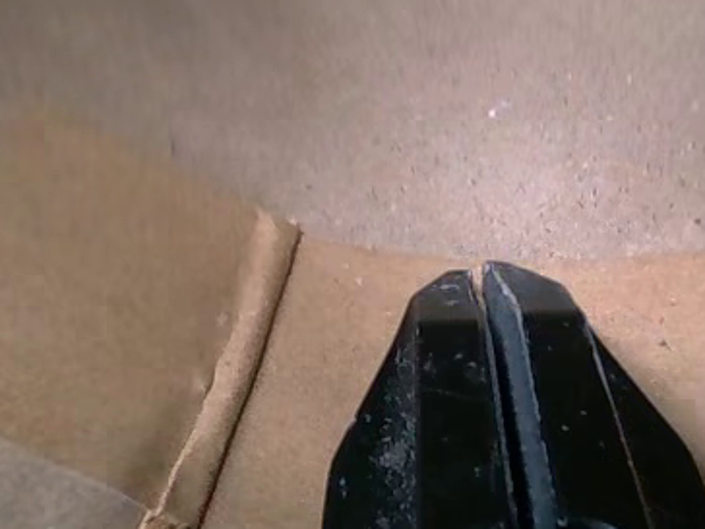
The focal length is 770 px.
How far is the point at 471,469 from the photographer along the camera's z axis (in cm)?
6.4

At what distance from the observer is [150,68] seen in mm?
138

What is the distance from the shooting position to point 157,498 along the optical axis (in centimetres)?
9.7

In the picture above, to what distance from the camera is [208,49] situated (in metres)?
0.141

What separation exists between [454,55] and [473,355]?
7.2 centimetres

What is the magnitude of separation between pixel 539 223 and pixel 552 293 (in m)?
0.029

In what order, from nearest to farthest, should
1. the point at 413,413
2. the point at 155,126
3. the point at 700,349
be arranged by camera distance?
1. the point at 413,413
2. the point at 700,349
3. the point at 155,126

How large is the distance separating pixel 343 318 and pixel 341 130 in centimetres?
3.4

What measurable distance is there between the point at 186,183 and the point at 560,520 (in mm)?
85

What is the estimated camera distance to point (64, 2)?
0.147 m

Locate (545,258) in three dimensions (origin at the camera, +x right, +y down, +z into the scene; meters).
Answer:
(0.028, -0.001, 0.109)

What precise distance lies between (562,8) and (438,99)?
0.028 m

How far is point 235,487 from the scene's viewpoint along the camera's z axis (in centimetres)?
9.8

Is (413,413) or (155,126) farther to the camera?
(155,126)

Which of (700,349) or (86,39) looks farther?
(86,39)

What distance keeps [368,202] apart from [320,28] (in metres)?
0.039

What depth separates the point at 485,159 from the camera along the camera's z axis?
12.0 cm

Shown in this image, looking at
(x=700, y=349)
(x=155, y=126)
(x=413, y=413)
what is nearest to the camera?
(x=413, y=413)

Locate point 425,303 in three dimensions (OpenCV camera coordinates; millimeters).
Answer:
(8, 4, 84)

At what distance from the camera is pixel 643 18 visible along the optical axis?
0.403ft

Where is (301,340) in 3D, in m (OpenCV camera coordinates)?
(-0.007, 0.011, 0.111)

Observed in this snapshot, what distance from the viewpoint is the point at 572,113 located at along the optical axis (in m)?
0.120
